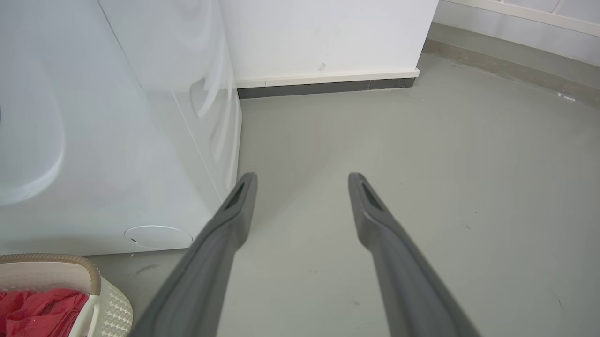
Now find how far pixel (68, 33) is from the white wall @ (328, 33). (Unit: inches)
29.2

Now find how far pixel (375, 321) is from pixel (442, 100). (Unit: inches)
32.8

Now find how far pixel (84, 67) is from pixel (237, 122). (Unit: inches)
22.1

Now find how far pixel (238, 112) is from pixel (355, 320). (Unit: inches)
26.6

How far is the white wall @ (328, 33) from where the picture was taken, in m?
0.769

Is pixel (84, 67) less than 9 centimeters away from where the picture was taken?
Nope.

